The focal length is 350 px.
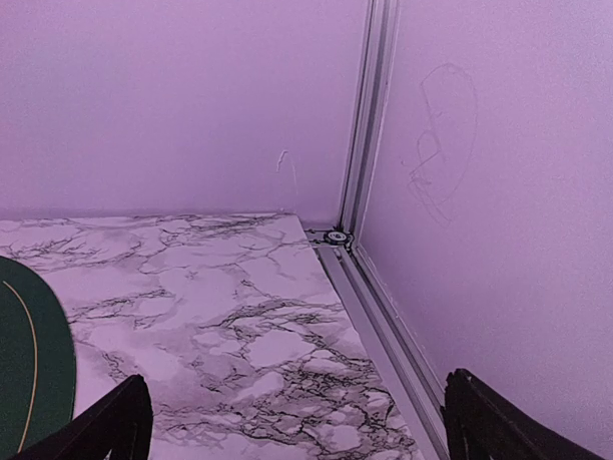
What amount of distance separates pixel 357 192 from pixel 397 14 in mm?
250

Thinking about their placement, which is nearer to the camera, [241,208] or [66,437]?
[66,437]

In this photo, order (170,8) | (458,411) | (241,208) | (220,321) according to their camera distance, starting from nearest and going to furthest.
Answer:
1. (458,411)
2. (220,321)
3. (170,8)
4. (241,208)

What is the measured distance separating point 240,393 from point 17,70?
0.48 meters

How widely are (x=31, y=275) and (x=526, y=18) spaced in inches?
20.80

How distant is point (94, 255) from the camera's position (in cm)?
36.1

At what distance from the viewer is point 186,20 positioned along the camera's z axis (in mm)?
349

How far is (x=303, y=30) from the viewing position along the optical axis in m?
0.39

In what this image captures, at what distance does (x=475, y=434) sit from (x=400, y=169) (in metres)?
0.34

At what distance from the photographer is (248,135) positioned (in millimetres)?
442

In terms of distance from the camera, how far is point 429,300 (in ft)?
1.10

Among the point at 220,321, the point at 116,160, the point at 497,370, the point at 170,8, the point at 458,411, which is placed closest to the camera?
the point at 458,411

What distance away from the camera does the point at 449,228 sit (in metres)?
0.30

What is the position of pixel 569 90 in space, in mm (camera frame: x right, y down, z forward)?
(165, -86, 160)

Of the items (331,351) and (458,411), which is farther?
(331,351)

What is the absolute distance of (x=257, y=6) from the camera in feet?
1.18

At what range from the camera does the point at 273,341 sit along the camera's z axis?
28.6cm

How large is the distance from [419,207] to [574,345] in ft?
0.72

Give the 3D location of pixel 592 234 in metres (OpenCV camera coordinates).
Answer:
(0.168, 0.003, 0.154)

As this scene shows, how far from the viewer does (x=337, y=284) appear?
1.285 ft

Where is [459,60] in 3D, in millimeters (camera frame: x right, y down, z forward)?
(140, -152, 267)

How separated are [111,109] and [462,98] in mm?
407

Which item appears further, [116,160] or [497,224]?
[116,160]
